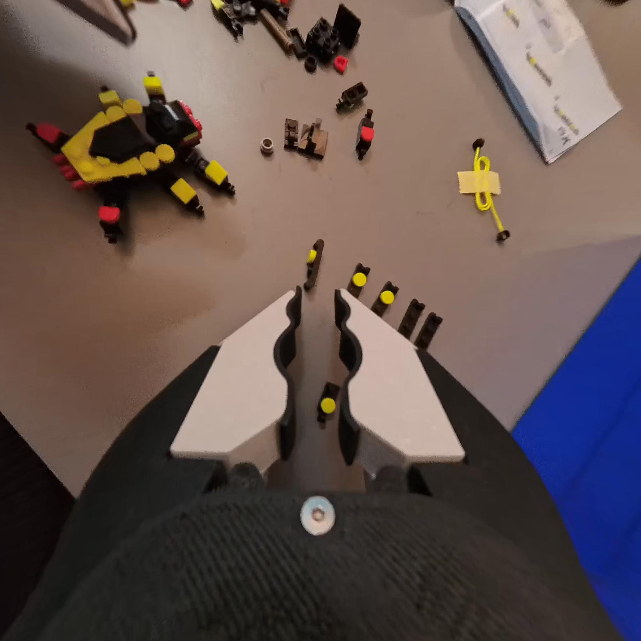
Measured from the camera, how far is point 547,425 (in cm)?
17.8

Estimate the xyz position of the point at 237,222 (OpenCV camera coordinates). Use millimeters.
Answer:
(-46, -55, 160)

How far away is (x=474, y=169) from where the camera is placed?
0.199 meters

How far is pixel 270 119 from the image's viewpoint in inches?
6.60

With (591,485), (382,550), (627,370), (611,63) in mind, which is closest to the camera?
(382,550)

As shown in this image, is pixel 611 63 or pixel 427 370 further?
pixel 611 63

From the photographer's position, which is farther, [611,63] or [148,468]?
[611,63]

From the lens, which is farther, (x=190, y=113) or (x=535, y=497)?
(x=190, y=113)

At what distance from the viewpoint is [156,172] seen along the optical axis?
0.478 feet

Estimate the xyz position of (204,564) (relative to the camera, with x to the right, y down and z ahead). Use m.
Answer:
(-0.018, 0.037, 0.045)

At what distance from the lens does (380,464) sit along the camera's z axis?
0.070 m

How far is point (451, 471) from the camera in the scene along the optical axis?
2.40 inches

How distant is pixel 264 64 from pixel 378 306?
0.160m

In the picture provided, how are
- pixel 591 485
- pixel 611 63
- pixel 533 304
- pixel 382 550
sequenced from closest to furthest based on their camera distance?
pixel 382 550
pixel 591 485
pixel 533 304
pixel 611 63

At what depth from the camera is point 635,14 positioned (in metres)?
0.256

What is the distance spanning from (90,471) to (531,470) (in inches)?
6.87

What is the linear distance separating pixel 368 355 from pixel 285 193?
0.395ft

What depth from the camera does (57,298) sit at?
0.137m

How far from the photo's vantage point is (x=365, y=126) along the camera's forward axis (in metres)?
0.175

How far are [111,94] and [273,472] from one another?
208mm

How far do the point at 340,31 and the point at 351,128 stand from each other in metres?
0.060

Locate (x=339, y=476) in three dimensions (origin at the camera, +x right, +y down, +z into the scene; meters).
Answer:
(0.011, 0.089, 0.165)

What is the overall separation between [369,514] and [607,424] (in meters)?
0.175
